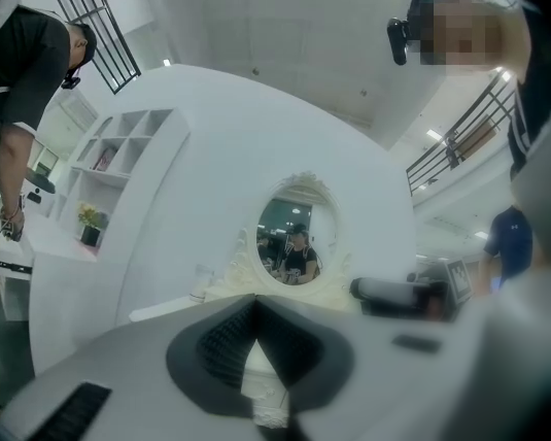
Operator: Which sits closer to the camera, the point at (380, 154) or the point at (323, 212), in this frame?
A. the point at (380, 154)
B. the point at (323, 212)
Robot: B
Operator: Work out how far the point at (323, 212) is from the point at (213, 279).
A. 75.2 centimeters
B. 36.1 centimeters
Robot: A
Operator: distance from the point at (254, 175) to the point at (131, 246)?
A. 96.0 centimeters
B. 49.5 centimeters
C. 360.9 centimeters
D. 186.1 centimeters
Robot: A
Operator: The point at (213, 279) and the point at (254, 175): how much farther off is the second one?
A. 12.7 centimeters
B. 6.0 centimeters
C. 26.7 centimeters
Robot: C
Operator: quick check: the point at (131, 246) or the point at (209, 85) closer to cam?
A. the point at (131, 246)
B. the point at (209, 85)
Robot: A
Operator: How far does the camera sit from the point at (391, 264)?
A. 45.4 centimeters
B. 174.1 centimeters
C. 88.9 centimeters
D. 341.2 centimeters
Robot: C
